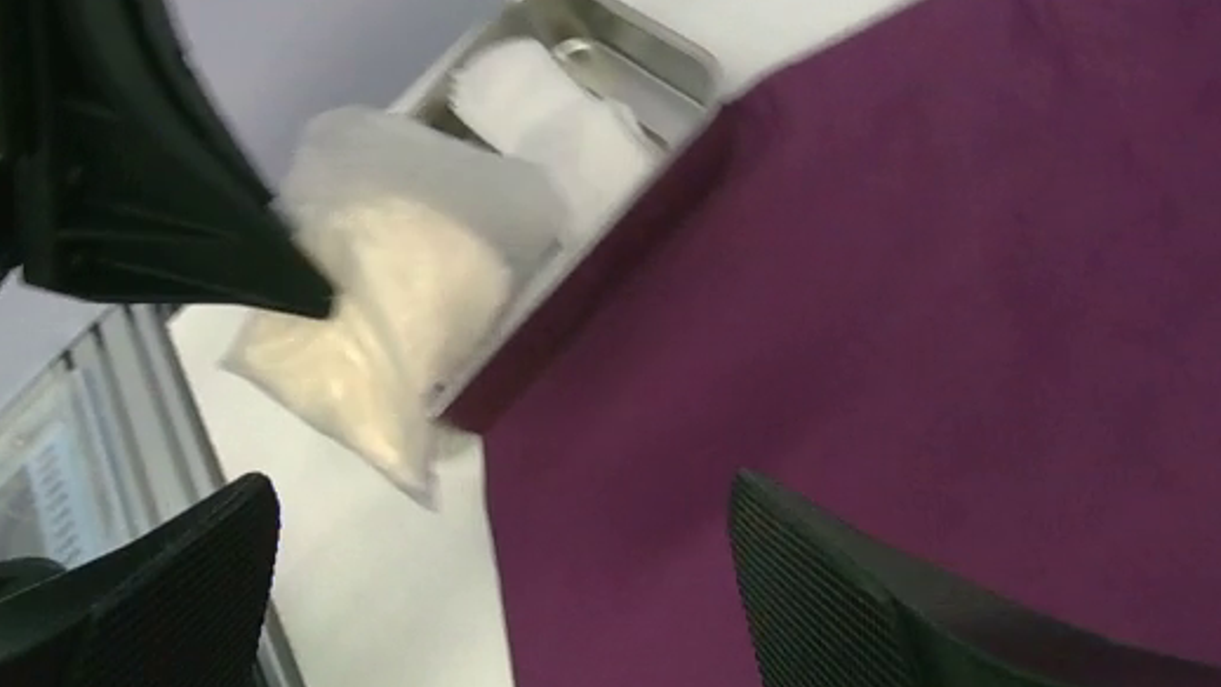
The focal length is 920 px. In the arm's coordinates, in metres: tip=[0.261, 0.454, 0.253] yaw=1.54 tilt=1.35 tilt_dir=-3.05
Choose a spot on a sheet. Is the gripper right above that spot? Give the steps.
Sheet: at (961, 302)
Going straight down, the gripper lands at: (810, 676)
Error right in the image: about 0.078 m
Error up in the image: about 0.133 m
Image right, in the arm's axes = (cos(yaw), sin(yaw)) = (cos(1.54), sin(1.54)) = (0.031, 1.000)
Image up, in the arm's axes = (-sin(yaw), cos(yaw)) = (-1.000, 0.031)
Move = error right * image right + error up * image up = 0.078 * (0.031, 1.000) + 0.133 * (-1.000, 0.031) = (-0.131, 0.082) m
Target = tip + move = (0.261, 0.454) + (-0.131, 0.082) = (0.130, 0.536) m
Length of the move = sqrt((-0.131)^2 + 0.082^2) = 0.155 m
Lined up (within 0.02 m)? 0.155 >= 0.02, so no
